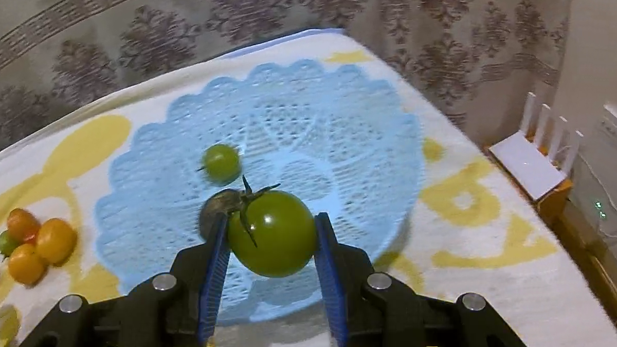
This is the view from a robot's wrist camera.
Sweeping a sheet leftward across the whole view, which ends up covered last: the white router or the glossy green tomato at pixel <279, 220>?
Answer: the glossy green tomato
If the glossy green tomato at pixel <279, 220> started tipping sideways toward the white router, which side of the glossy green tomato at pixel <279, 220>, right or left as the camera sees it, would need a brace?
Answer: right
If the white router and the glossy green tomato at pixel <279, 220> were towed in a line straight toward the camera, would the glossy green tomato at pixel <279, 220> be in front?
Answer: yes
